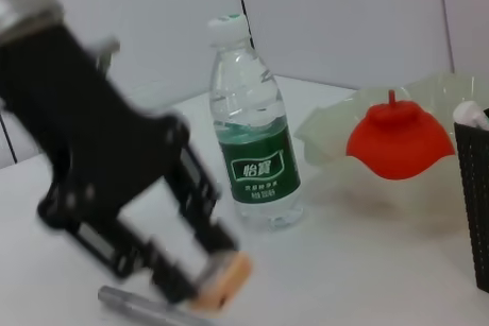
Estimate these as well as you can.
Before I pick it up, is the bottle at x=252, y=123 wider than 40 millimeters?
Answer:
yep
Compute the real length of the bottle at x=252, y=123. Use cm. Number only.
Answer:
17.9
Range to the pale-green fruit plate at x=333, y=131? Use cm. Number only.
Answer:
60.2
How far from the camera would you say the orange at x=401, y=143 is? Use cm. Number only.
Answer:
51.6
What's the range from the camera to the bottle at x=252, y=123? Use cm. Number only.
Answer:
49.9
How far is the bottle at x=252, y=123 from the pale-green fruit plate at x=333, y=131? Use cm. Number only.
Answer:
13.3
